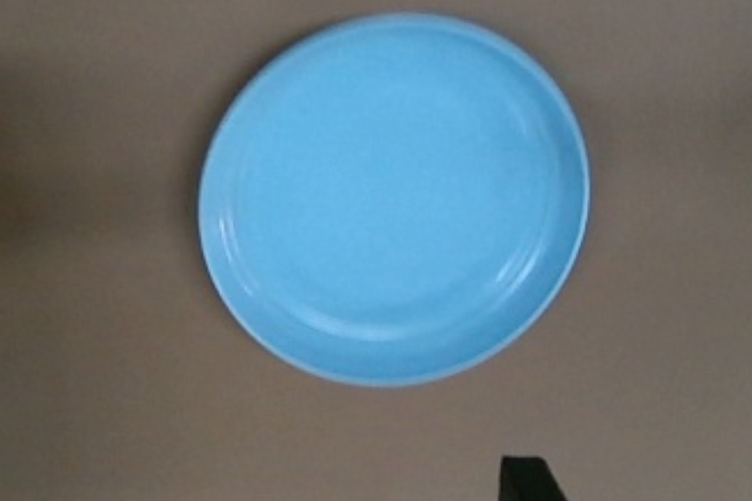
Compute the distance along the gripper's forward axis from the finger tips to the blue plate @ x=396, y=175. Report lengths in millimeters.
Something like 297 mm.
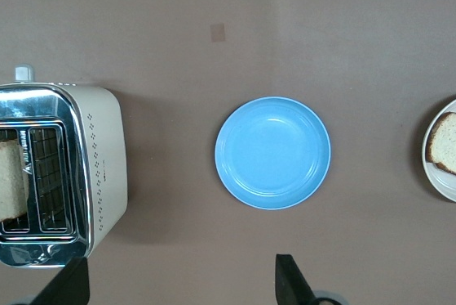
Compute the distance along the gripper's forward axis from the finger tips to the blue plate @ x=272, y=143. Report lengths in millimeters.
Something like 398 mm.
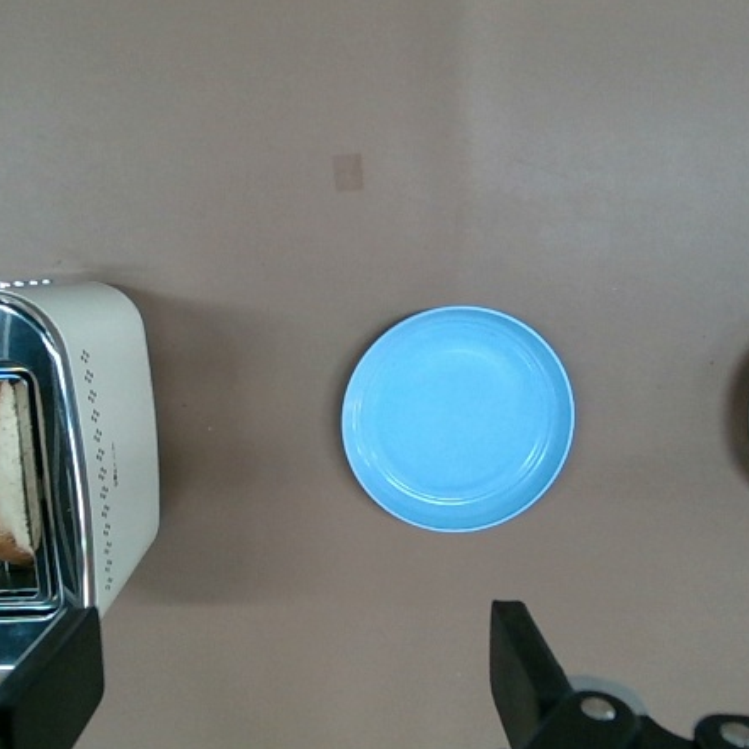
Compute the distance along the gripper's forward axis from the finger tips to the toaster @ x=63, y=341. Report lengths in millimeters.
Something like 241 mm.
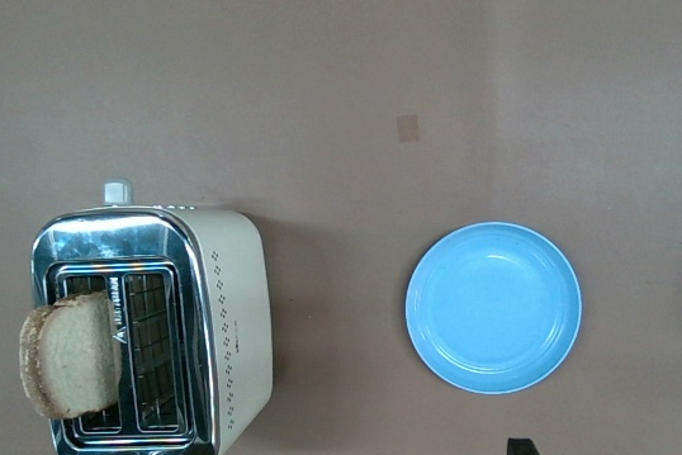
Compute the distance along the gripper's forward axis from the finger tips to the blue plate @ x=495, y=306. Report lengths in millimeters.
Something like 407 mm.
